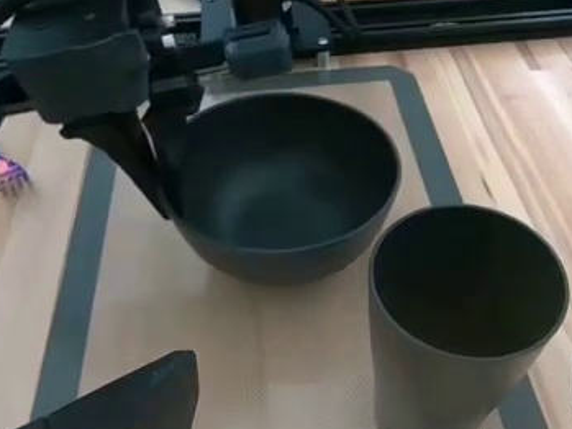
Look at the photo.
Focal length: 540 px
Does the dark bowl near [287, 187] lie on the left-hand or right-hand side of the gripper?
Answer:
Left
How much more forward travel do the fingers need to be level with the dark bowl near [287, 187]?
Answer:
0.30 metres
